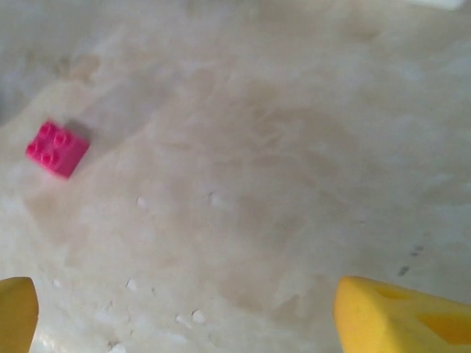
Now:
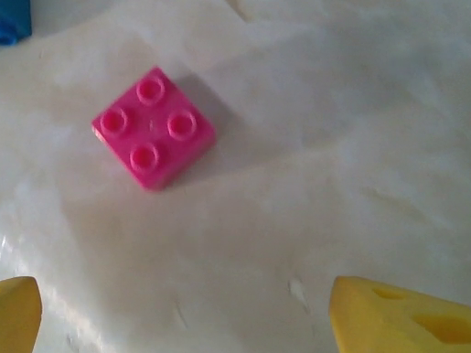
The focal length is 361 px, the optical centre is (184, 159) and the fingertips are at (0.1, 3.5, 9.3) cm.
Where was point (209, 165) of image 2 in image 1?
[89, 158]
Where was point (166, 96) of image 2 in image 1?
[52, 130]
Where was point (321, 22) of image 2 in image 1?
[126, 75]
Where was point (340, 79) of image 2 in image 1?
[141, 97]
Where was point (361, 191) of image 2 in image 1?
[161, 145]
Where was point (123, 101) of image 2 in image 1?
[35, 138]
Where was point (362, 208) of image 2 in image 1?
[163, 153]
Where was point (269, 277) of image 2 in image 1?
[127, 200]
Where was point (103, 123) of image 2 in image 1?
[28, 150]
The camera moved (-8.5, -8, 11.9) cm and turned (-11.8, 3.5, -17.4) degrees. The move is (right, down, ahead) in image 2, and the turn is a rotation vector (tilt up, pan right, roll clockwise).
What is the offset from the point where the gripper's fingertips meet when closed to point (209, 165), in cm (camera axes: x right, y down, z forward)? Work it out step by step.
Same point in image 1: (89, 158)
Lens distortion: small
With the camera's turn undone = (89, 158) rotated by (11.8, -3.5, 17.4) degrees = (78, 49)
Parallax in x = 78 - 209 = -131 px
Pixels from centre = 78 - 184 = -106 px
Depth = (focal length · move right - pixels from centre · move ahead) / parallax = (361 · (-8.5) - (-106) · 11.9) / (-131) = (-3068.5 - (-1261.4)) / (-131) = -1807.1 / (-131) = 13.8 cm
Right of the camera = (x - centre x) · depth / focal length = (209 - 184) · 13.8 / 361 = 1.0 cm
Down from the camera = (y - centre y) · depth / focal length = (165 - 159) · 13.8 / 361 = 0.2 cm
Offset = (right, down, depth) - fingertips = (1.0, 0.2, 13.8) - (0.1, 3.5, 9.3) = (0.9, -3.3, 4.5) cm
Is that point where the fingertips would close? no
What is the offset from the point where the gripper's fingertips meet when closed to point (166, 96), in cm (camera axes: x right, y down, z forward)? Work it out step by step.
Same point in image 1: (52, 130)
Lens distortion: small
With the camera's turn undone = (52, 130) rotated by (11.8, -3.5, 17.4) degrees = (47, 7)
Parallax in x = 47 - 166 = -119 px
Pixels from centre = 47 - 184 = -137 px
Depth = (focal length · move right - pixels from centre · move ahead) / parallax = (361 · (-8.5) - (-137) · 11.9) / (-119) = (-3068.5 - (-1630.3)) / (-119) = -1438.2 / (-119) = 12.1 cm
Right of the camera = (x - centre x) · depth / focal length = (166 - 184) · 12.1 / 361 = -0.6 cm
Down from the camera = (y - centre y) · depth / focal length = (96 - 159) · 12.1 / 361 = -2.1 cm
Offset = (right, down, depth) - fingertips = (-0.6, -2.1, 12.1) - (0.1, 3.5, 9.3) = (-0.7, -5.6, 2.8) cm
Is that point where the fingertips would close? no
